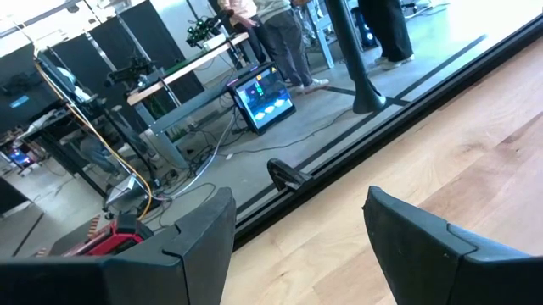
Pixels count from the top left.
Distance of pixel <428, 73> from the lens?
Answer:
6.9 feet
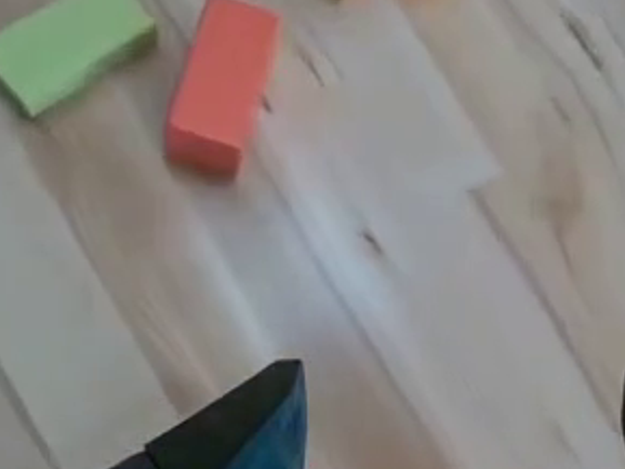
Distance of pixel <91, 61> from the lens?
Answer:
0.9 feet
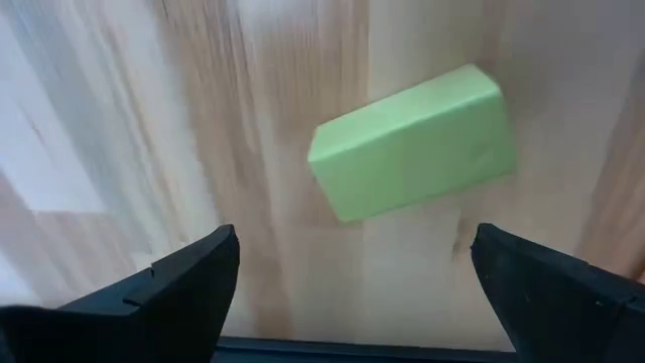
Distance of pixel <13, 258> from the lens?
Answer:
0.7 feet
